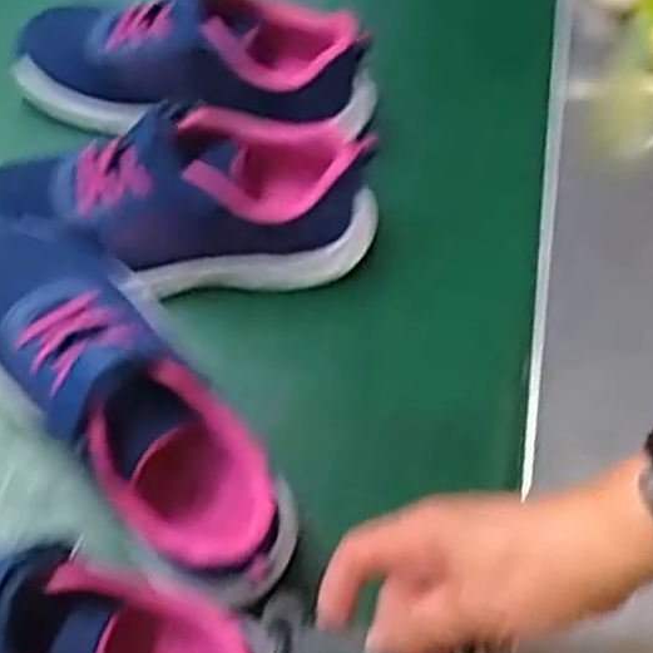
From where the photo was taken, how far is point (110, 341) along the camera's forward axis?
460 mm

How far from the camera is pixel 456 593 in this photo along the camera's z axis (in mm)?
384

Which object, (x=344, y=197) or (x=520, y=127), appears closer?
(x=344, y=197)

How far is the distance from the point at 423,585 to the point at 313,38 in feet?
1.23

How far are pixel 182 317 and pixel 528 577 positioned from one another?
0.26m

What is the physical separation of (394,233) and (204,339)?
0.16 m

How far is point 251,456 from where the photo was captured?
458 millimetres

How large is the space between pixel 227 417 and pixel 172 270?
0.13 metres

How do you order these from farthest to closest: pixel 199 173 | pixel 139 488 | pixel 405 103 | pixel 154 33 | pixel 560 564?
1. pixel 405 103
2. pixel 154 33
3. pixel 199 173
4. pixel 139 488
5. pixel 560 564

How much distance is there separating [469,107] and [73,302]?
17.90 inches

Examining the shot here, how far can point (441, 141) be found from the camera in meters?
0.76

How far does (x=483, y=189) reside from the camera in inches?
29.15

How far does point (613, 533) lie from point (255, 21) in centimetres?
40.2

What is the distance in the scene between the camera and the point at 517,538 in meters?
0.38

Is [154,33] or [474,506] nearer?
[474,506]

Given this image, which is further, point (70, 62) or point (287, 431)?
point (70, 62)

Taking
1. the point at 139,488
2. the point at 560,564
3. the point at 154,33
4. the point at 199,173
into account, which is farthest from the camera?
the point at 154,33

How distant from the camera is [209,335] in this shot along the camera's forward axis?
0.55m

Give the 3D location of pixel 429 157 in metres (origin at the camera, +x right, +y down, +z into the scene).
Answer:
(0.078, -0.131, 0.737)

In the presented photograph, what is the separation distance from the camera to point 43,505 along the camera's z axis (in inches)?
19.72

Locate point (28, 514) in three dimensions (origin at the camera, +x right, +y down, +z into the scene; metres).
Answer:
(-0.160, 0.101, 0.498)

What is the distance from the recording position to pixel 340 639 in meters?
0.41

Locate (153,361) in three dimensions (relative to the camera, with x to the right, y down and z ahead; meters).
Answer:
(-0.083, 0.017, 0.445)
